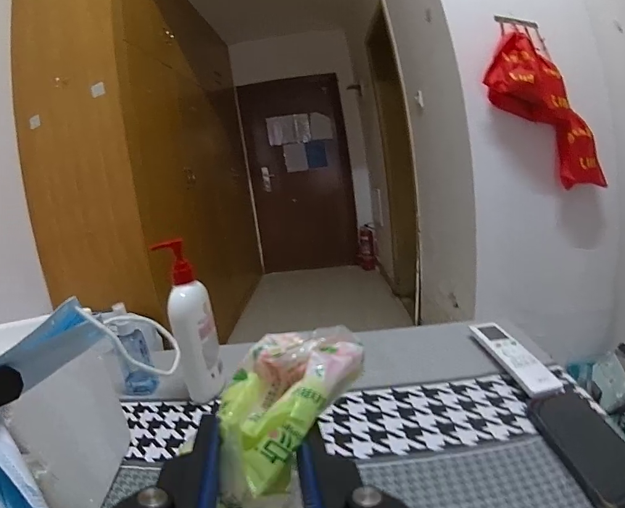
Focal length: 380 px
How far is point (143, 147) from where the picture was taken (metres)? Number only.
Answer: 1.50
Depth-wise, which is further back, the green snack bag at (289, 396) or the desk at (443, 445)?
Answer: desk
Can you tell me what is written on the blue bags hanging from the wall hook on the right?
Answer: The bags hanging from the hook on the right are red, not blue.
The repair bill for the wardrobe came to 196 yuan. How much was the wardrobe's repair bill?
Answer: The wardrobe's repair bill was 196 yuan.
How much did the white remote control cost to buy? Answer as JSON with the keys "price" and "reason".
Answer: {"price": null, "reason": "I can't tell what it cost from the photo"}
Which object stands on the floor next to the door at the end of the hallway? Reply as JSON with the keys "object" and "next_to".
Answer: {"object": "red fire extinguisher", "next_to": "door"}
From where this photo was taken, how far away is point (370, 62) (metres)? Number only.
Answer: 2.60
